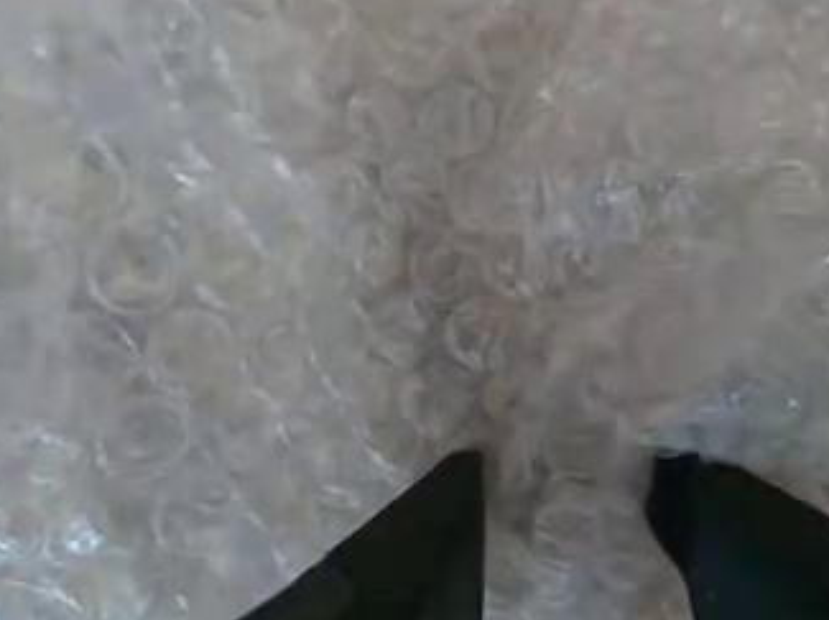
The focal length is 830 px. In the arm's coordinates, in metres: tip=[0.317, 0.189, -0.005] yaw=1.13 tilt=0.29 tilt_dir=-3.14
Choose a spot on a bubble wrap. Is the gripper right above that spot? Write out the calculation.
Bubble wrap: pixel (562, 480)
Where the gripper would land: (590, 490)
Error right in the image ≈ -0.003 m
Error up in the image ≈ 0.003 m
Image right, in the arm's axes = (cos(yaw), sin(yaw)) = (cos(1.13), sin(1.13)) = (0.427, 0.904)
Image up, in the arm's axes = (-sin(yaw), cos(yaw)) = (-0.904, 0.427)
Move = error right × image right + error up × image up = -0.003 × (0.427, 0.904) + 0.003 × (-0.904, 0.427) = (-0.004, -0.001) m
Goal = tip + move = (0.317, 0.189) + (-0.004, -0.001) = (0.313, 0.188) m
Distance to move = √((-0.004)² + (-0.001)²) = 0.004 m
Lined up (within 0.02 m)? 0.004 < 0.02, so yes
